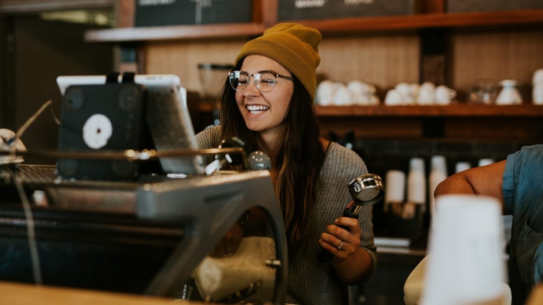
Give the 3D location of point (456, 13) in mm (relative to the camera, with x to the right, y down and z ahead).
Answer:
(931, -698, 2594)

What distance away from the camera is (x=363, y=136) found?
3.00m

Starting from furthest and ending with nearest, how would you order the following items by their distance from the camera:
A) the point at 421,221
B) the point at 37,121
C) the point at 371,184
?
the point at 37,121 → the point at 421,221 → the point at 371,184

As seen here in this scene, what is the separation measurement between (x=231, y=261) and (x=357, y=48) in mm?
2248

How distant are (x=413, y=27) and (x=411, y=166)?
0.73 metres

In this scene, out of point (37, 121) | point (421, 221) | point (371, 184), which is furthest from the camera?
point (37, 121)

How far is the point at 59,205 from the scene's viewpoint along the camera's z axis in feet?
2.84

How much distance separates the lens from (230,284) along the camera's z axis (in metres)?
0.94

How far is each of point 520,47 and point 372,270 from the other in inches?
72.1

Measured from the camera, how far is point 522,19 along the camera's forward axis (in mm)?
2494

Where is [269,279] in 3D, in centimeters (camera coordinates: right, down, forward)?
(0, 25, 103)

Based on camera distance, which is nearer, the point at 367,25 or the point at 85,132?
the point at 85,132

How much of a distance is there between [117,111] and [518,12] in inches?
88.5

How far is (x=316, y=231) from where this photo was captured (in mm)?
1607

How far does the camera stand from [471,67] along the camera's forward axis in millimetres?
2820

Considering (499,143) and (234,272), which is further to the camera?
(499,143)

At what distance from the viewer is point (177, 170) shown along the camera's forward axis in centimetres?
94

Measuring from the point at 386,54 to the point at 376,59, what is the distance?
6 cm

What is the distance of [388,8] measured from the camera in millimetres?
2762

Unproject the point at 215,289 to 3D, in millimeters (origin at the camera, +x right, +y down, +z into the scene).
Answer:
(-101, 248, 932)

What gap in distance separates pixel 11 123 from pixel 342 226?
336 centimetres

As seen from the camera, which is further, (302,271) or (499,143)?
(499,143)

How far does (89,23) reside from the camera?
466cm
